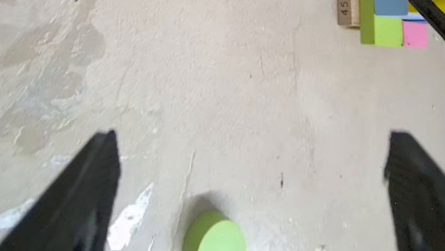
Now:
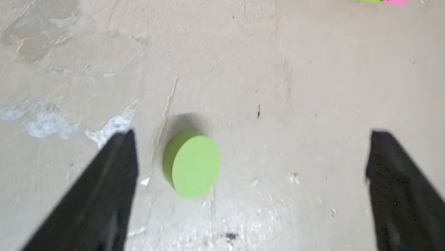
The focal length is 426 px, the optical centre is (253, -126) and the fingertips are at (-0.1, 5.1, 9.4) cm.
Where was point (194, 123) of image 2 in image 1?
[215, 203]
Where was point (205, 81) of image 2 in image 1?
[224, 152]
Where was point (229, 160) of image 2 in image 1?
[254, 240]
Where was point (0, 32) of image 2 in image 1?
out of view
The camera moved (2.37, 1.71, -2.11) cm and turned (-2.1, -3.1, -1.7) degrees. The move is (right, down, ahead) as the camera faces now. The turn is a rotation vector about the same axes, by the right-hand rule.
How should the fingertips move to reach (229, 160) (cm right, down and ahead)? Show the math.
Match in image 1: (254, 240)
Lens distortion: small
Corrected for the turn = (254, 240) rotated by (2.1, 3.1, 1.7) degrees = (266, 214)
Shift in y = 214 - 160 = 54 px
Pixels from centre = 214 - (-126) = 340 px
Depth = (focal length · move down - pixels from centre · move ahead) / shift = (426 · 1.71 - 340 · (-2.11)) / 54 = (728.46 - (-717.4)) / 54 = 1445.86 / 54 = 26.8 cm
Right of the camera ≈ -1.5 cm
Down from the camera ≈ 16.9 cm
Offset = (right, down, depth) - fingertips = (-1.5, 16.9, 26.8) - (-0.1, 5.1, 9.4) = (-1.4, 11.8, 17.4) cm
Between the fingers? no
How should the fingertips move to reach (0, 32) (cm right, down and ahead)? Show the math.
Match in image 1: out of view, so can't triangulate
Estimated depth ≈ 22.6 cm
Right of the camera ≈ -13.4 cm
Down from the camera ≈ 7.8 cm
Offset = (right, down, depth) - fingertips = (-13.4, 7.8, 22.6) - (-0.1, 5.1, 9.4) = (-13.3, 2.7, 13.2) cm
Between the fingers? no
